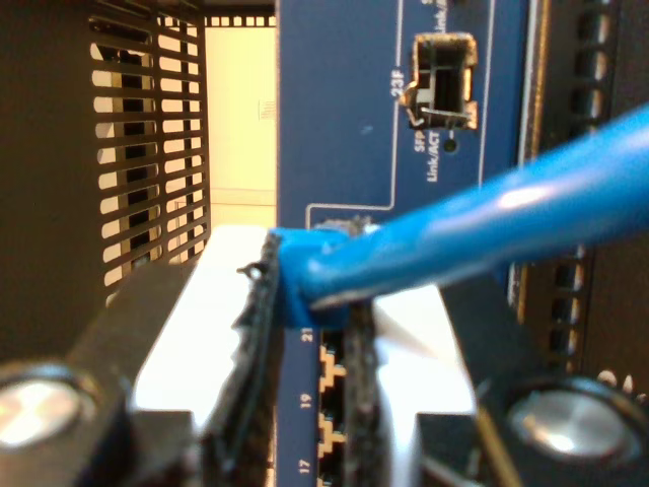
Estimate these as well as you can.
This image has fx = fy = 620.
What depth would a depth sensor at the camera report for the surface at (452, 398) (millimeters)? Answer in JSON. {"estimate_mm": 67}
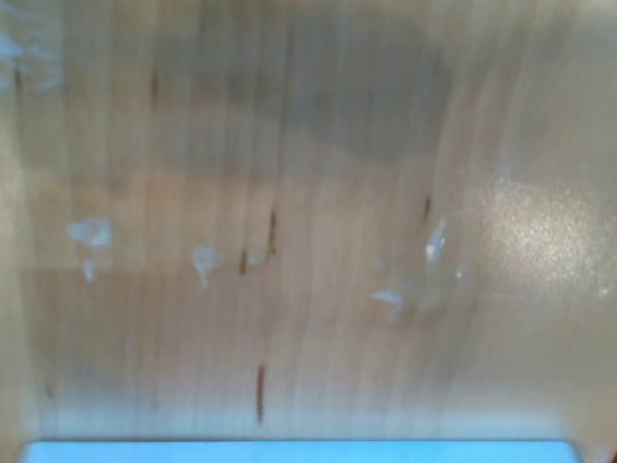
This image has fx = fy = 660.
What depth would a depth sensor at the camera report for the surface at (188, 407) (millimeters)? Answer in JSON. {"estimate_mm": 154}
